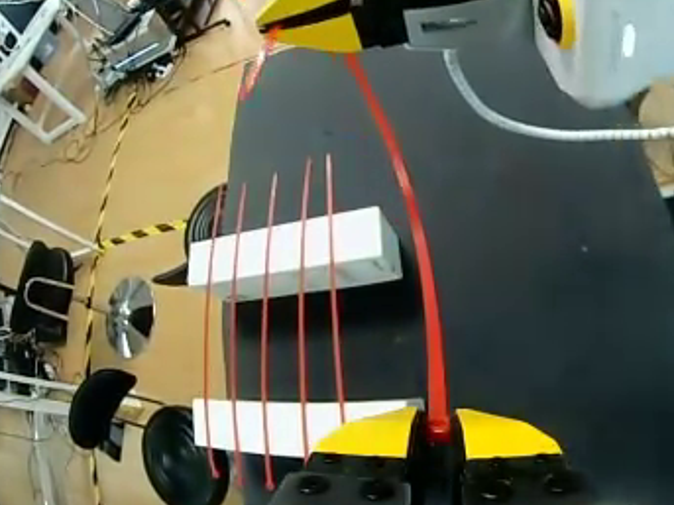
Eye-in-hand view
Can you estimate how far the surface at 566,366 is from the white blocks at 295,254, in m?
0.366 metres
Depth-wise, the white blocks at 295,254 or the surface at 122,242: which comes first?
The white blocks at 295,254
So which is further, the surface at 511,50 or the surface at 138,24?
The surface at 138,24
